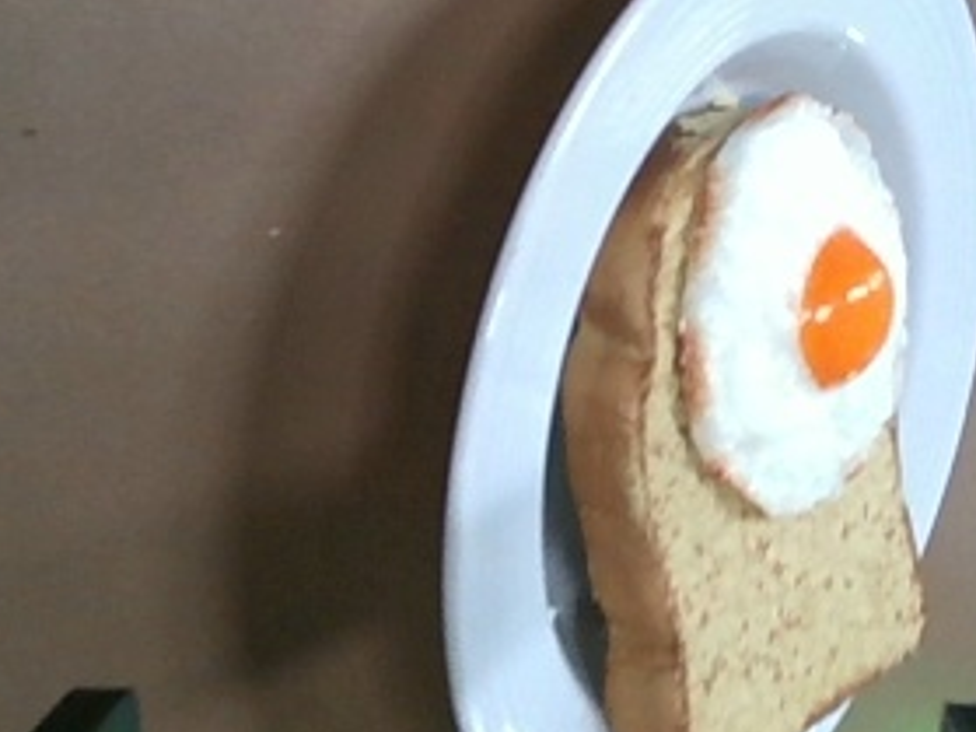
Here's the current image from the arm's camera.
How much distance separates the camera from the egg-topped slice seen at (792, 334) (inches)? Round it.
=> I'd estimate 11 inches.
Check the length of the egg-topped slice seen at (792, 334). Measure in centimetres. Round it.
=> Around 9 centimetres, longest side.
